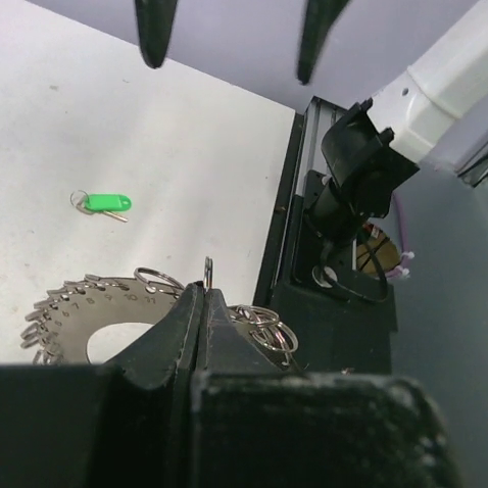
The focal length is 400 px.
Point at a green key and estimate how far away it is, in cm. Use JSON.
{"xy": [99, 203], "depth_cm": 41.4}
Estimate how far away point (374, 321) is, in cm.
42.9
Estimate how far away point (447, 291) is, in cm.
49.4
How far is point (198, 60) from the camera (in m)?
0.688
